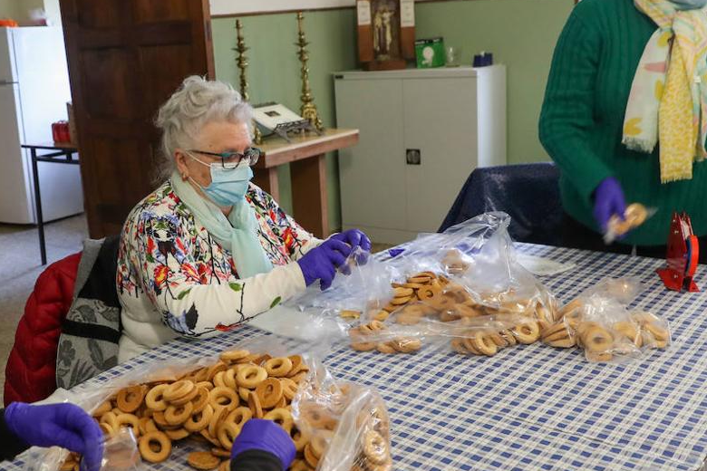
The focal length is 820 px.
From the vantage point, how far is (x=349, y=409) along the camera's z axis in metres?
1.24

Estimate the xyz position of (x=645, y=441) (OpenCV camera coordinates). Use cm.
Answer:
(44, 31, 128)

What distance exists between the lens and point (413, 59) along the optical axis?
528 cm

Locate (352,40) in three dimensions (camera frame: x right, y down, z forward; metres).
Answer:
(-0.02, -1.28, 5.49)

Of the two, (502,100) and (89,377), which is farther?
(502,100)

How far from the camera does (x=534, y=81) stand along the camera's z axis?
503 cm

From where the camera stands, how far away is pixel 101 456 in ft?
3.84

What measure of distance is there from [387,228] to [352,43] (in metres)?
1.26

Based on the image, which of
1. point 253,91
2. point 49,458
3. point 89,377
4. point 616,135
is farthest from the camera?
point 253,91

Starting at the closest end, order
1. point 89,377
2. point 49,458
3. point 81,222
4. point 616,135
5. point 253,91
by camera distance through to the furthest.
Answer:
point 49,458
point 89,377
point 616,135
point 253,91
point 81,222

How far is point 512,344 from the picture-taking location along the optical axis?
166cm

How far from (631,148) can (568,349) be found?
0.70 metres

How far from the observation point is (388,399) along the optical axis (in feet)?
4.70

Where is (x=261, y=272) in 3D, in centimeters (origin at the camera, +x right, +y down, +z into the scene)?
(-22, 9, 198)

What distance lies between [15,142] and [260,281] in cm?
484

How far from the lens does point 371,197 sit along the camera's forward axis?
533cm

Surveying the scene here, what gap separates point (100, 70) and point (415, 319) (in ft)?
9.81

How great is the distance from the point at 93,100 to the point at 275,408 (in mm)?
3384

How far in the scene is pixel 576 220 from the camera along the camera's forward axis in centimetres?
239

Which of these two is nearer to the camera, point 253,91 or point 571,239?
point 571,239

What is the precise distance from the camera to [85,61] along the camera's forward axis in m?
4.21

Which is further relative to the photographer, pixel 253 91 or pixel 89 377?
pixel 253 91

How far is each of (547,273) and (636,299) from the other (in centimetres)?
24
